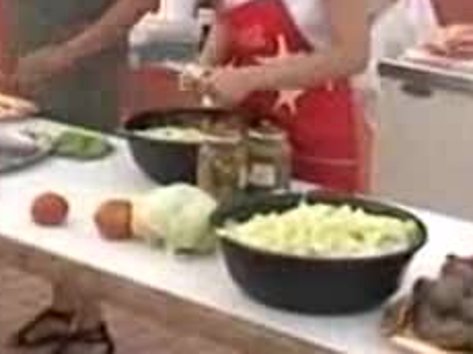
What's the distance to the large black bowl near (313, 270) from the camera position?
About 342 cm.
